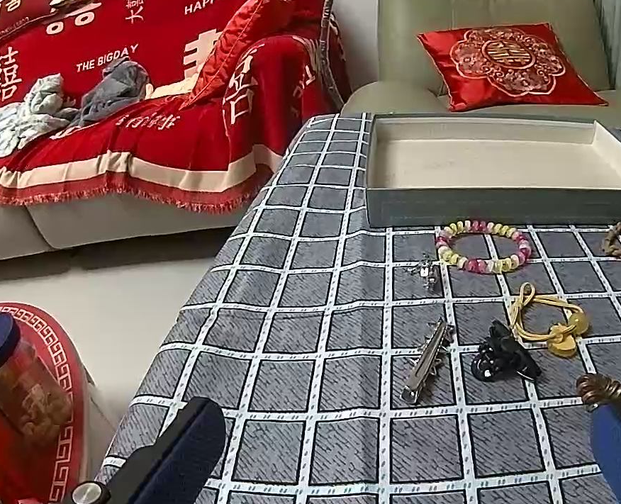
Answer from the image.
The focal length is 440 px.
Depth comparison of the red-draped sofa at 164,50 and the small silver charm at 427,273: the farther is the red-draped sofa.
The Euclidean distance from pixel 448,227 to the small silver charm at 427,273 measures 52 mm.
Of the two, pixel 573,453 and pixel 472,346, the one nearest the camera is pixel 573,453.
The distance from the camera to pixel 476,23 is 1162 mm.
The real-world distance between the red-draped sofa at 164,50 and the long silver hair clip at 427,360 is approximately 1661 mm.
